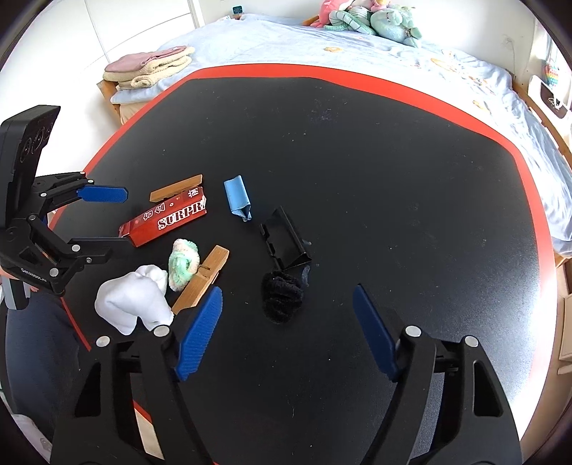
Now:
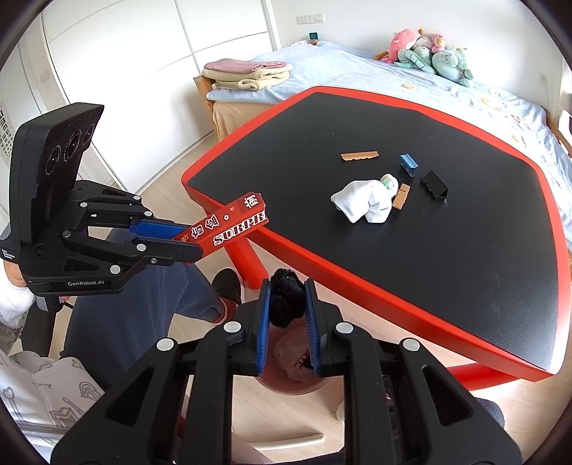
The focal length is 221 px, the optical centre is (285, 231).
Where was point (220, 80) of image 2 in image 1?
[119, 81]
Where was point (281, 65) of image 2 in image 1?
[178, 50]
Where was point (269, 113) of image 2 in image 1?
[124, 127]
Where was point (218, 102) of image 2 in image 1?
[122, 105]
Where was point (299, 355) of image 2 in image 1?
hidden
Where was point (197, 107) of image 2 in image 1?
[112, 112]
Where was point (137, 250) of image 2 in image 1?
moved
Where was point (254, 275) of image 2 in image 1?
hidden
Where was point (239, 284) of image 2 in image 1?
hidden
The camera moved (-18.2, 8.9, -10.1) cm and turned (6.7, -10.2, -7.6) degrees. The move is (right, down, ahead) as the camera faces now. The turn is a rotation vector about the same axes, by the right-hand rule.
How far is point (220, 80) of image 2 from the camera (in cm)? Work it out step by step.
In image 1: (119, 81)
Lens distortion: too large to triangulate
Depth ≈ 83.1 cm
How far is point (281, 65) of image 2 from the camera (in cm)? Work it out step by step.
In image 1: (178, 50)
Lens distortion: too large to triangulate
Depth ≈ 75.4 cm
